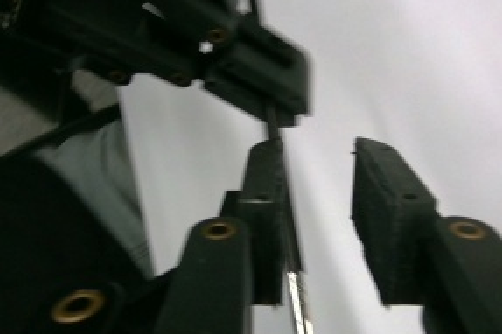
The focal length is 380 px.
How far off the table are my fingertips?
9.8 cm

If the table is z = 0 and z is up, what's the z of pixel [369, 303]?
0.0 cm

